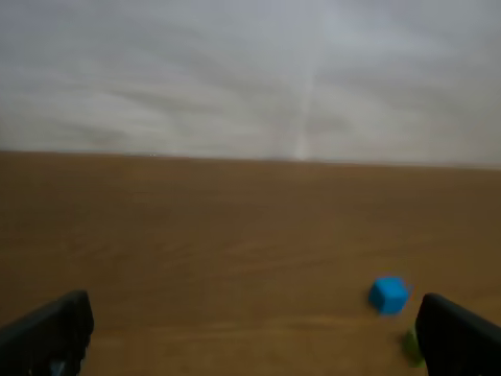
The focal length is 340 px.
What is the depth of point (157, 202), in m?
0.490
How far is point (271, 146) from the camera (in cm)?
67.0
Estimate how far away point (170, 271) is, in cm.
36.9
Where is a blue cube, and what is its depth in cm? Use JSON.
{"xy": [388, 292], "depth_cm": 34.0}
